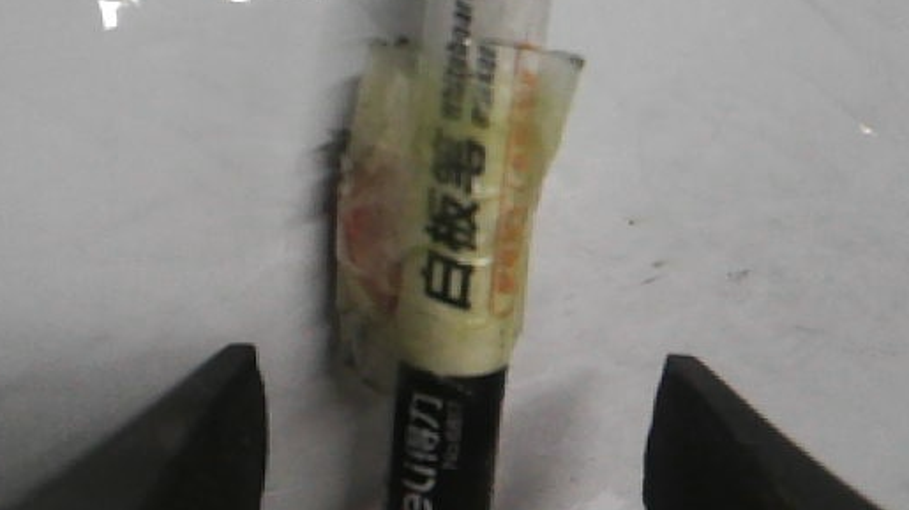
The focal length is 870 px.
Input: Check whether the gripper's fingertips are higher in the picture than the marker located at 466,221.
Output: no
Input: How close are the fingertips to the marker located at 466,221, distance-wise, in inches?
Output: 1.4 in
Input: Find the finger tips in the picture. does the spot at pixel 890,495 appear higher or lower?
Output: lower
